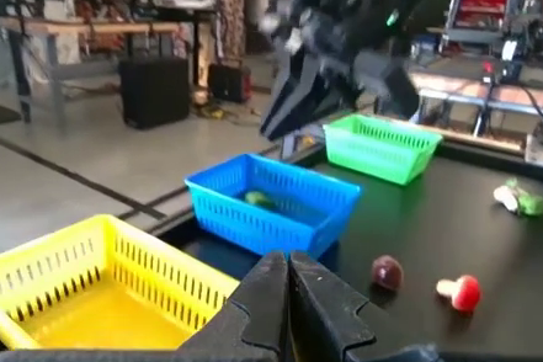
To line the gripper up with the blue basket at <313, 198> along the image's horizontal axis, should it move left or right? Answer: Right.
Is the end effector offset to the right relative to the yellow basket at <96, 288>? Return a boolean. Answer: True
Quick one: in the image, is the blue basket at <313, 198> down or up from the yellow basket at <96, 288>? Answer: Up.
Would 8 in of travel straight ahead put the fingertips further forward than the blue basket at <313, 198>? Return a boolean. Answer: False
